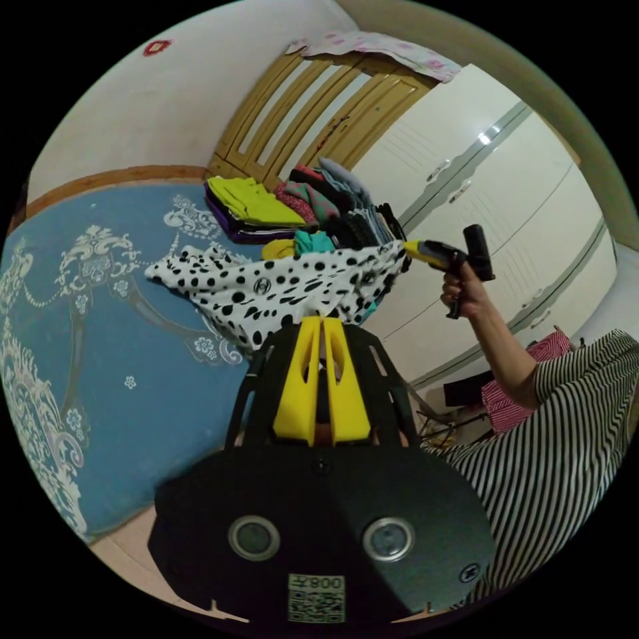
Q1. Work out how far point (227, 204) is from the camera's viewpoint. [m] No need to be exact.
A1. 0.66m

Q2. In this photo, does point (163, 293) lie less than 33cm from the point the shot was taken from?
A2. No

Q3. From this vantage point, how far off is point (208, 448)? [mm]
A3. 319mm

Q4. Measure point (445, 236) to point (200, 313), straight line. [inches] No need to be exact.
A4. 53in

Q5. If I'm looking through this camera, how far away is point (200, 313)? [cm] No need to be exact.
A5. 48cm

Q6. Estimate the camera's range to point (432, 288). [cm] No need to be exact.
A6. 116cm

